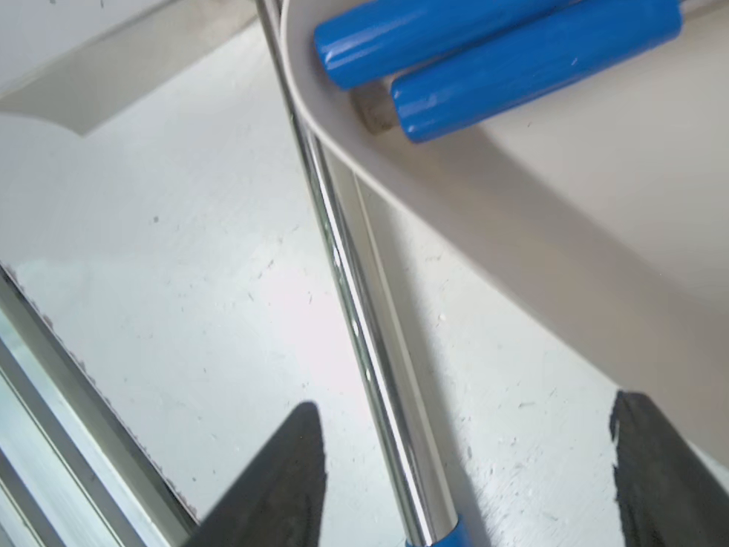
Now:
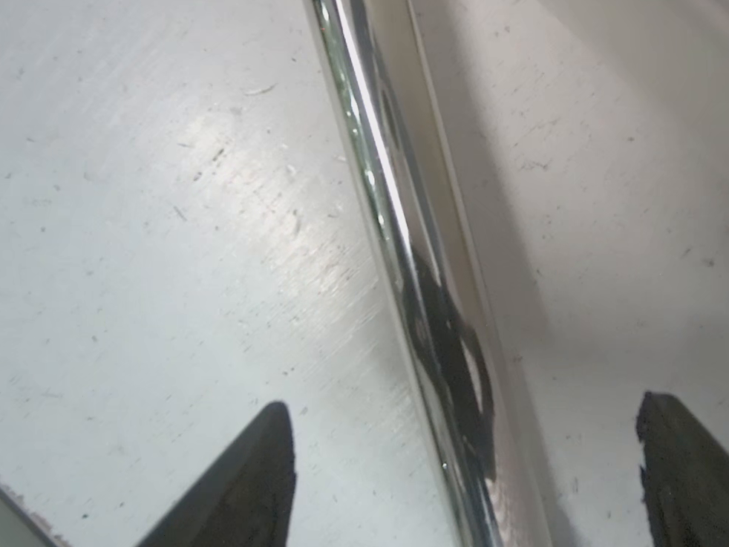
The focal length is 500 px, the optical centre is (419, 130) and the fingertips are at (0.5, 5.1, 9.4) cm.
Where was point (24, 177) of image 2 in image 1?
[176, 282]
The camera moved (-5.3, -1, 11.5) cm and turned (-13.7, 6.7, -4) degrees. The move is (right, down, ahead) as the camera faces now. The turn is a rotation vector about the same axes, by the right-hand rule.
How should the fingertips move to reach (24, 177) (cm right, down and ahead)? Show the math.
In image 1: (176, 282)
Lens distortion: small
Corrected for the turn = (176, 282) rotated by (13.7, -6.7, 4) degrees = (104, 144)
Parallax in x = 104 - 24 = 80 px
Pixels from centre = 104 - 419 = -315 px
Depth = (focal length * move right - pixels from centre * move ahead) / parallax = (500 * (-5.3) - (-315) * 11.5) / 80 = (-2650 - (-3622.5)) / 80 = 972.5 / 80 = 12.2 cm
Right of the camera = (x - centre x) * depth / focal length = (24 - 419) * 12.2 / 500 = -9.6 cm
Down from the camera = (y - centre y) * depth / focal length = (177 - 130) * 12.2 / 500 = 1.1 cm
From the fingertips = (right, down, depth) - fingertips = (-9.6, 1.1, 12.2) - (0.5, 5.1, 9.4) = (-10.1, -4.0, 2.8) cm
Is that point where the fingertips would close? no
